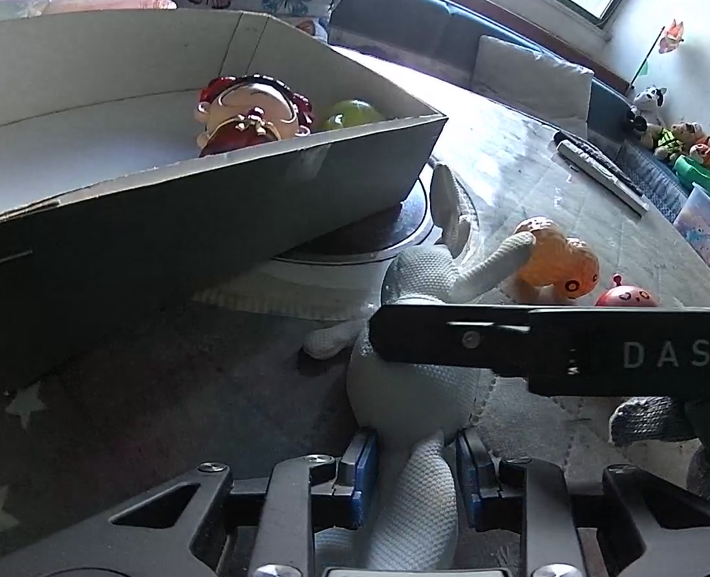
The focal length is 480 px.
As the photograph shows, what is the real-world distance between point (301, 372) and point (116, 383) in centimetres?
7.2

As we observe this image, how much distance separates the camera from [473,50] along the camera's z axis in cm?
185.4

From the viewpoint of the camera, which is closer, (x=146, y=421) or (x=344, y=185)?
(x=146, y=421)

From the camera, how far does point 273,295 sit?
213 millimetres

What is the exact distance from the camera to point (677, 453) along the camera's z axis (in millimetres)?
232

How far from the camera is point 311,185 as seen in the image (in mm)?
207

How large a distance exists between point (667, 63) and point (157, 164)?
2777 mm

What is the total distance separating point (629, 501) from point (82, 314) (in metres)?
0.158

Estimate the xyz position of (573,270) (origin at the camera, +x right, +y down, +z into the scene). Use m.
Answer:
(0.139, -0.013, 0.287)

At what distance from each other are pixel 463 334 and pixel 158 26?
0.296 meters

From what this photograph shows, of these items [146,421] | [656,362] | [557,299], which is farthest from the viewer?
[557,299]

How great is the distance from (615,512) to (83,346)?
6.55 inches

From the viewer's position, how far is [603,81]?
2312mm

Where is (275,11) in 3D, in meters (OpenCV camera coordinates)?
(-0.288, -0.919, 1.395)

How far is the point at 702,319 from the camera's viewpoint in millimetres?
78

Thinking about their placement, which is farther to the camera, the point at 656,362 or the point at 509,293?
the point at 509,293

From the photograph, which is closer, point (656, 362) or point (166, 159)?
point (656, 362)

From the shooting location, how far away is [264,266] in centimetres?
22.7

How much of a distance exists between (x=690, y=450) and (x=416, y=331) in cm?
24.1

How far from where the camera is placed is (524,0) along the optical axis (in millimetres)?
2296

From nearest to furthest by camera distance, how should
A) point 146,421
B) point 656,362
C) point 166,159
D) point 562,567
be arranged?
point 562,567
point 656,362
point 146,421
point 166,159

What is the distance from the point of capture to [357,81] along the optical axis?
1.041ft

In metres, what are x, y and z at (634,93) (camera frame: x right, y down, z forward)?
(1.535, -1.145, 2.225)
